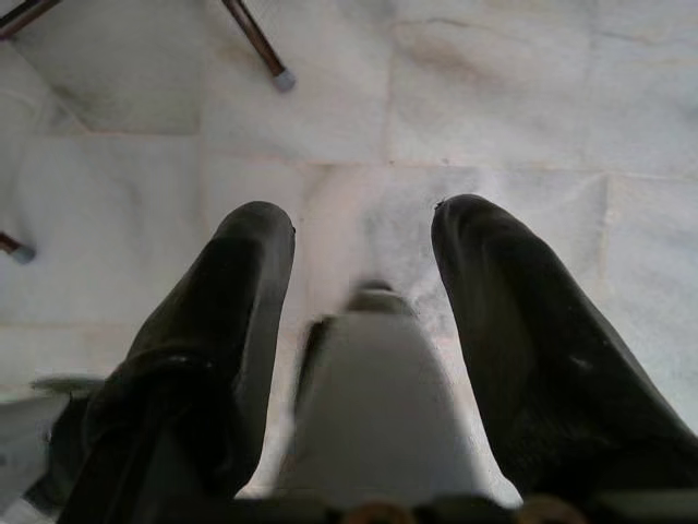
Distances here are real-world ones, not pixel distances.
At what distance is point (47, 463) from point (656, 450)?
349 mm

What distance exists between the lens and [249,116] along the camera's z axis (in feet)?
2.105

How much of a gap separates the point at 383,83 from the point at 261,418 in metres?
0.621

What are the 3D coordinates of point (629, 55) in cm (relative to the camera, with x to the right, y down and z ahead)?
(40.1, -28.6, 62.0)

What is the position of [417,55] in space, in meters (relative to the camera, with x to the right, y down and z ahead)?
(0.099, -0.290, 0.631)

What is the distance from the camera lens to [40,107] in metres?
0.683

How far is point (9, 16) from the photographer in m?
0.673

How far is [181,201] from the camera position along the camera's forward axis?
650mm

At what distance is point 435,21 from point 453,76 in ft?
0.278

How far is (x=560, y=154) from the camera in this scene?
626mm

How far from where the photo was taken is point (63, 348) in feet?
2.202

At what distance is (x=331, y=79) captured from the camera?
2.087 ft

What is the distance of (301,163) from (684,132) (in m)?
0.550

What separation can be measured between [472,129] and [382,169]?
0.466ft

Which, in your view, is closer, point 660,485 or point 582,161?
point 660,485

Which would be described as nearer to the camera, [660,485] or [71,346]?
[660,485]

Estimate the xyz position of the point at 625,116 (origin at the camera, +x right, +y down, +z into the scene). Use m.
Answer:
(0.397, -0.199, 0.622)

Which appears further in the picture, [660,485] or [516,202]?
[516,202]

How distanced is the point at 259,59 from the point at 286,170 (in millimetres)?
167

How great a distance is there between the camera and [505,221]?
8.3 cm

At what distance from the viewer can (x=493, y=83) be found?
0.627 m
